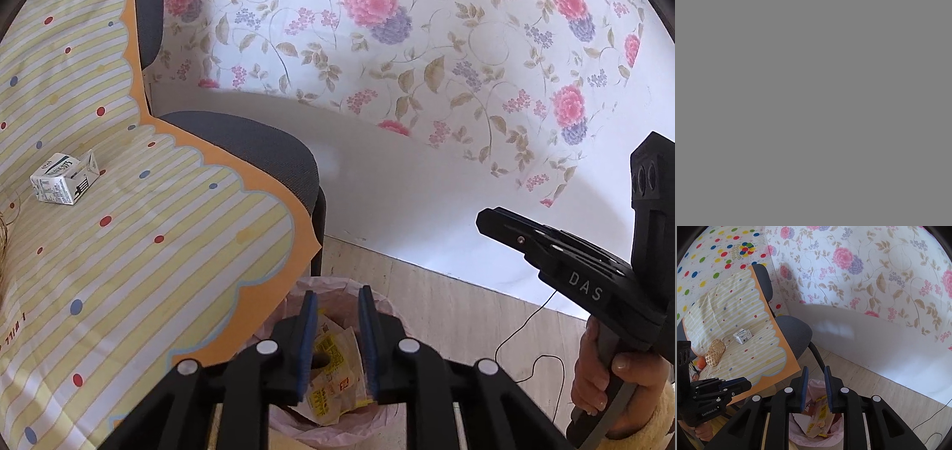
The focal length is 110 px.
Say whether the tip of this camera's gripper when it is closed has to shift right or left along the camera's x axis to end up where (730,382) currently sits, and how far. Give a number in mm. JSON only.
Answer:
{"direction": "left", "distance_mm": 142}

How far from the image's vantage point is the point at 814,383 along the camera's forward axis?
1.308 feet

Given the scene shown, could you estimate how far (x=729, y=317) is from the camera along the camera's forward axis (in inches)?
15.91

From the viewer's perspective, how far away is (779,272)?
2.238 feet

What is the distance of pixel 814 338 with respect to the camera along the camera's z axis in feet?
3.04

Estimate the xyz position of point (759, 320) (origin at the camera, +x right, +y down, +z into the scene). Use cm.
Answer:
(-30.5, -12.5, 50.6)

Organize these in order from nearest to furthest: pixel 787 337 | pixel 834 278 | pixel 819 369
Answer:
pixel 787 337 < pixel 834 278 < pixel 819 369

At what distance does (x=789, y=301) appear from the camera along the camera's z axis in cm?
84.4

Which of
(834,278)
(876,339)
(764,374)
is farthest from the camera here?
(876,339)

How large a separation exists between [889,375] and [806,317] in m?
0.75

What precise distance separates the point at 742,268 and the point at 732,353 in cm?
64.2

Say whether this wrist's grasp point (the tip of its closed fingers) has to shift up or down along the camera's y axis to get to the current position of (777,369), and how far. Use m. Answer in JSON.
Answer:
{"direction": "down", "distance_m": 0.032}

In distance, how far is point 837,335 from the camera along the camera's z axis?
0.70 metres

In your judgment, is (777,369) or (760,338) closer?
(777,369)

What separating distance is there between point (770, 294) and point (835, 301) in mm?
359

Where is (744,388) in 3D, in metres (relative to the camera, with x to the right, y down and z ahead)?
(-0.115, 0.074, 0.131)

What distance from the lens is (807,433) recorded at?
32.7 cm

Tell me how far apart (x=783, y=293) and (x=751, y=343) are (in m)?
0.64

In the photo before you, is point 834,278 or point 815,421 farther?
point 834,278

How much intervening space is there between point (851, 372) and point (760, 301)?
0.73 metres

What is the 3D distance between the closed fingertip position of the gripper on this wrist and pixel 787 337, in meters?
0.23

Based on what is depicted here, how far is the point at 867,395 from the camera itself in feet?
1.80

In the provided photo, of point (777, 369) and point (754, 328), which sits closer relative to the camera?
point (777, 369)

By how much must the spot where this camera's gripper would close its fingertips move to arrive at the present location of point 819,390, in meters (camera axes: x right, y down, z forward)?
(0.014, 0.156, 0.277)

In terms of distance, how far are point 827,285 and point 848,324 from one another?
0.822 ft

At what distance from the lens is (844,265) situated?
14.42 inches

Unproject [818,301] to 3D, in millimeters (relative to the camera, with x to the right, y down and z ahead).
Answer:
(18, -262, 627)
